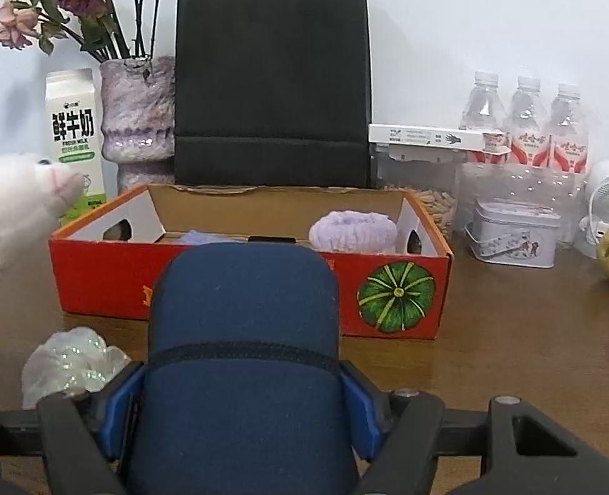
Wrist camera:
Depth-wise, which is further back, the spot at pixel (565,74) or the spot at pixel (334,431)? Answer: the spot at pixel (565,74)
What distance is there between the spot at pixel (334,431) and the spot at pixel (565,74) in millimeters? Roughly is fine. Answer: 644 mm
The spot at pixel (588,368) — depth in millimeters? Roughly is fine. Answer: 308 mm
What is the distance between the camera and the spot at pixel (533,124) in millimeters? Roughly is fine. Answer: 561 mm
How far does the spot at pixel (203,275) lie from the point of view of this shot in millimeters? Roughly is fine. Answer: 146 mm
